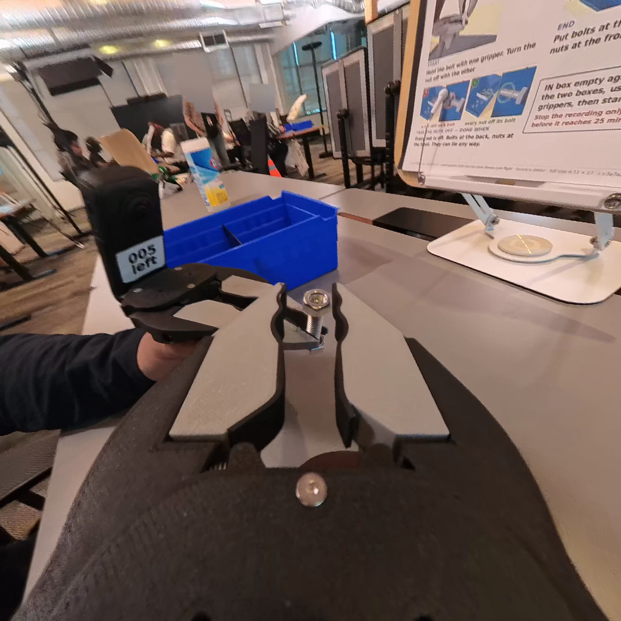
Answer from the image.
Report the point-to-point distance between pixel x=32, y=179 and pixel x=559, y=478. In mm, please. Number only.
6885
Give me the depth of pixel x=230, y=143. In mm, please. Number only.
4319
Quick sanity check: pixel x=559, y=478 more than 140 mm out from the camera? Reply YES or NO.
YES.
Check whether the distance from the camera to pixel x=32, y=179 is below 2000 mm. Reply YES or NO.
NO.
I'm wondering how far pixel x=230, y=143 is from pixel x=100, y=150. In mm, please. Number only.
1863
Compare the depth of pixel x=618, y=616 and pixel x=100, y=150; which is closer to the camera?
pixel x=618, y=616
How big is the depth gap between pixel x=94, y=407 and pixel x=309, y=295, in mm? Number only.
126
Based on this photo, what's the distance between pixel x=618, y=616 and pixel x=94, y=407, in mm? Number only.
417
